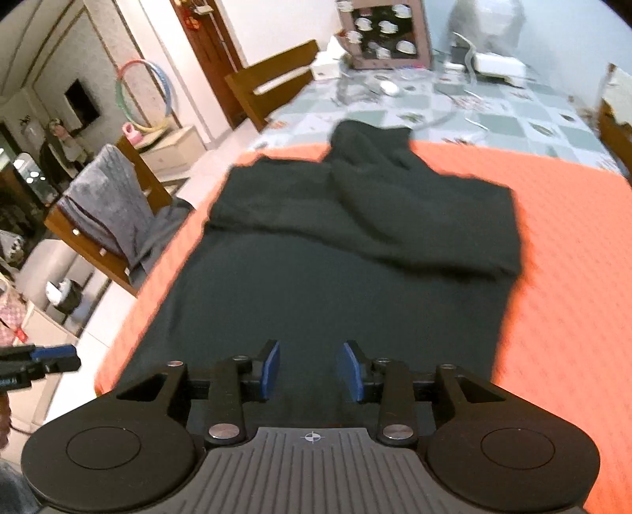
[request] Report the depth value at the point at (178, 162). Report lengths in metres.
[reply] 2.538 m
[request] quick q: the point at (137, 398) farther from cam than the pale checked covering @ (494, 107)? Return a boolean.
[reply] false
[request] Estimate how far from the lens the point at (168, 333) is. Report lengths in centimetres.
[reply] 34.3 cm
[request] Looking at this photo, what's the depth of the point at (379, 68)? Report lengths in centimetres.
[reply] 78.3 cm
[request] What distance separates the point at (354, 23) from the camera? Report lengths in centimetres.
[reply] 68.1 cm
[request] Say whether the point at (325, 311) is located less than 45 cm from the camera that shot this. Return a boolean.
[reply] true
